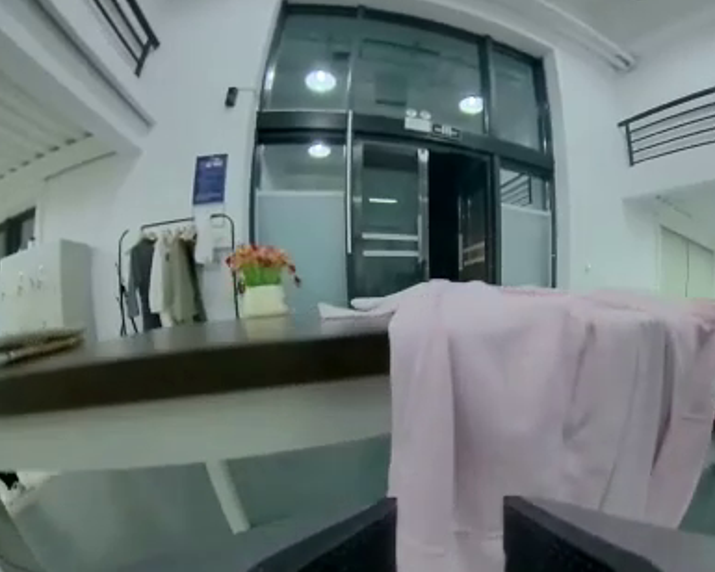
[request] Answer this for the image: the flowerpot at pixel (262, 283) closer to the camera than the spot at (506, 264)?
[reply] yes
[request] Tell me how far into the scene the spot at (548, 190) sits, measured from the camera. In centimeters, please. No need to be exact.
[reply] 321 centimeters
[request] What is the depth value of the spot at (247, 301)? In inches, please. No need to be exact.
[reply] 29 inches
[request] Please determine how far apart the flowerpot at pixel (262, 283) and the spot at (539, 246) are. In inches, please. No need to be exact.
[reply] 139 inches
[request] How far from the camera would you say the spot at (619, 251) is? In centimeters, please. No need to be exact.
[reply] 290 centimeters
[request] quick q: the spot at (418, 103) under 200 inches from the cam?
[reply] yes
